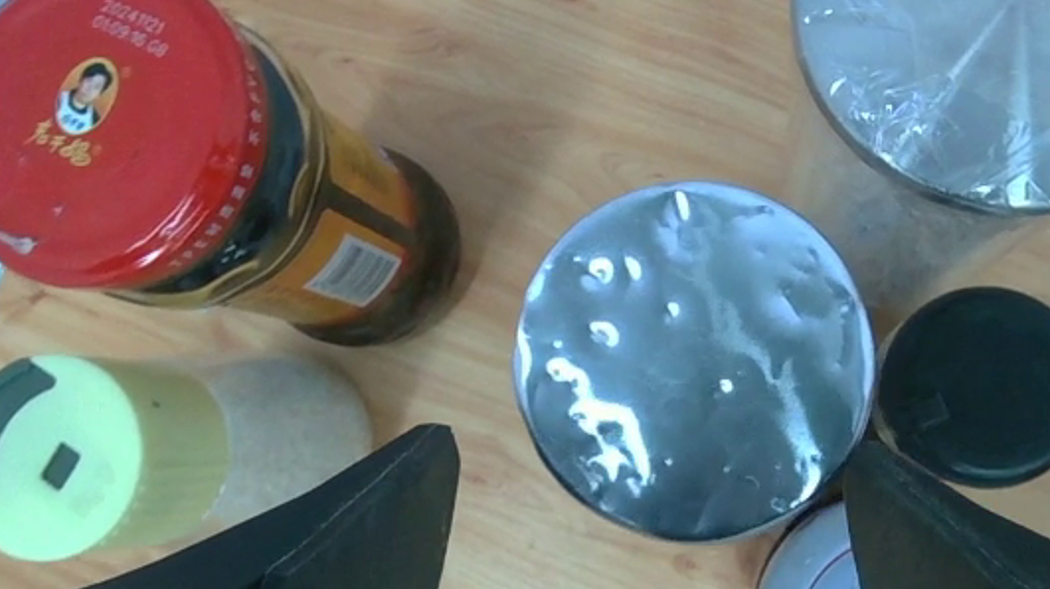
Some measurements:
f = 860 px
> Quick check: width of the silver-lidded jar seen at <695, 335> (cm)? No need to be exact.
Close to 5 cm.
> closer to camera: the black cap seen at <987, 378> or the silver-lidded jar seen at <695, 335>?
The silver-lidded jar, I think.
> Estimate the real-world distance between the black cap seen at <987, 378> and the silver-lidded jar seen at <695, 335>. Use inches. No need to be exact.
Somewhere around 3 in.
